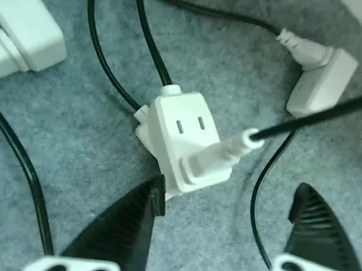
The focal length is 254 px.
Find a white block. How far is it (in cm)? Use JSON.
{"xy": [181, 132], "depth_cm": 14.3}
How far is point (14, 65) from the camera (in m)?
0.127
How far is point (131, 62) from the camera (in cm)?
16.4
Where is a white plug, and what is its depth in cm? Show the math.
Pixel: (206, 160)
Edge pixels: (216, 143), (227, 169)
Span in the image = √((227 − 216)² + (169 − 143)²) = 28 px
Real span ≈ 1.4 cm
Distance from the camera = focal length × real span ÷ span in the image = 254 × 1.4 ÷ 28 = 12.7 cm
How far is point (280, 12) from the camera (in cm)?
19.6
